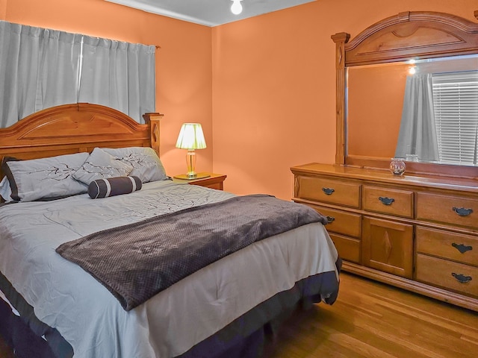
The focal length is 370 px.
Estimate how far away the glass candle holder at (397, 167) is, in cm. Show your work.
Opposite edges: (398, 158), (398, 175)
Physical size ≈ 13.9 cm
Apparent size = 175 − 158 = 17 px
Distance = focal length × physical size ÷ apparent size = 370 × 13.9 ÷ 17 = 302.5 cm
